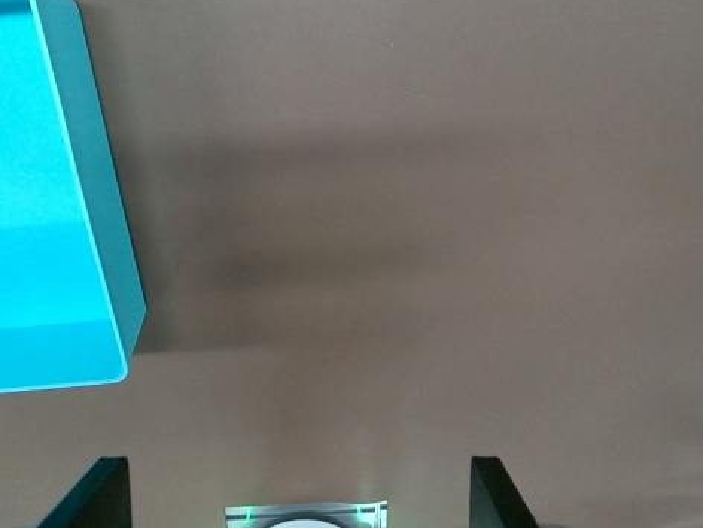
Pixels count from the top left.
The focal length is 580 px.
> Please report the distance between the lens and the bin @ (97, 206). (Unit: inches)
17.6 inches
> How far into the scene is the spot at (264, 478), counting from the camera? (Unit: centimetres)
68.3 centimetres
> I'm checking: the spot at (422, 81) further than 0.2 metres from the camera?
Yes
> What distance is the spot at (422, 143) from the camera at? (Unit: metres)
0.529 metres
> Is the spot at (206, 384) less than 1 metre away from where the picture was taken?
Yes
